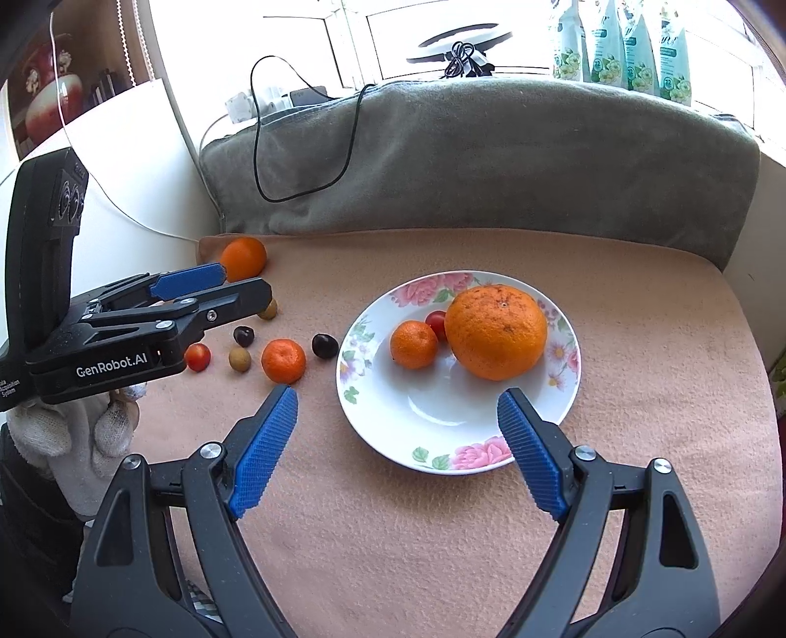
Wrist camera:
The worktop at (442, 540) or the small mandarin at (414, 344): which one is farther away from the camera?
The small mandarin.

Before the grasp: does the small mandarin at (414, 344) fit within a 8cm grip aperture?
Yep.

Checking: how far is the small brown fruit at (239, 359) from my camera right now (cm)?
Approximately 27.5cm.

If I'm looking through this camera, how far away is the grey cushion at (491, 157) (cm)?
Approximately 26.7cm.

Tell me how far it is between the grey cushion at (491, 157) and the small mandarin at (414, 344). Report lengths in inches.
Approximately 8.0in.

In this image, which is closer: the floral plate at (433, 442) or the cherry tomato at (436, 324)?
The floral plate.

